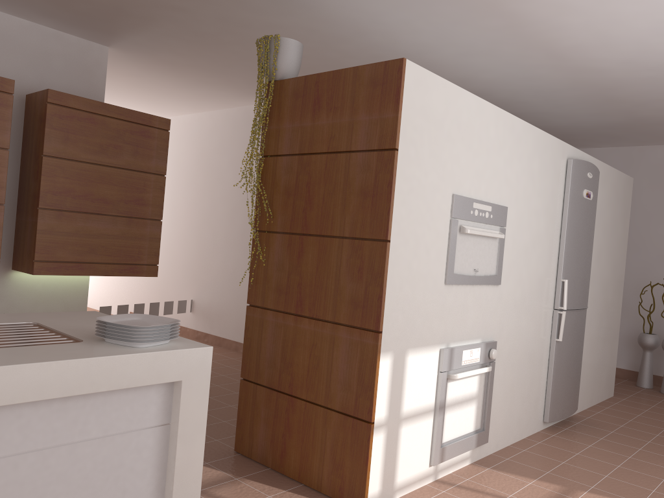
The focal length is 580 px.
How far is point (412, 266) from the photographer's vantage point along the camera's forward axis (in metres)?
2.66

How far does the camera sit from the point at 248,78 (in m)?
4.85

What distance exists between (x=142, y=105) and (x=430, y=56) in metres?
3.66

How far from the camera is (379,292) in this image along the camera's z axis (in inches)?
99.1

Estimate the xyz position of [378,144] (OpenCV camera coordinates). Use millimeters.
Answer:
(207, -467, 2563)

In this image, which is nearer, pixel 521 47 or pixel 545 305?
pixel 521 47

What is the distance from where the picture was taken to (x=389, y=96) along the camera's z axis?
254 centimetres

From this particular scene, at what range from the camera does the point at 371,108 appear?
8.54 feet

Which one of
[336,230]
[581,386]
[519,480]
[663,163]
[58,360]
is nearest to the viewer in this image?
[58,360]

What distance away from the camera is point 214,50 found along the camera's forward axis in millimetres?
4206

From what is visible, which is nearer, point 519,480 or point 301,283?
point 301,283

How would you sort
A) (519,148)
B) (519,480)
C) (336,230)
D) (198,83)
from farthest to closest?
(198,83) > (519,148) > (519,480) > (336,230)

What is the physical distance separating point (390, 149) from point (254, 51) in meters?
2.05

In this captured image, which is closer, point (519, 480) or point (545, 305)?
point (519, 480)

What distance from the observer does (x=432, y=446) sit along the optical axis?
2.90 metres

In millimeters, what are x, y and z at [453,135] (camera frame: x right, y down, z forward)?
(603, -564, 2850)

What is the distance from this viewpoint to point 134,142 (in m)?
4.15

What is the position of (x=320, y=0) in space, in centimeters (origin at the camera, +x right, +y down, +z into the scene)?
(-7, -137, 317)

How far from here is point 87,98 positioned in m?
4.25

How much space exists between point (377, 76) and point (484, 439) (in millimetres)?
2112

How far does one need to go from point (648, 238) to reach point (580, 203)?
8.37ft

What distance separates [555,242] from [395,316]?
6.15ft

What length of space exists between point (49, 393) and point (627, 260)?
612 cm
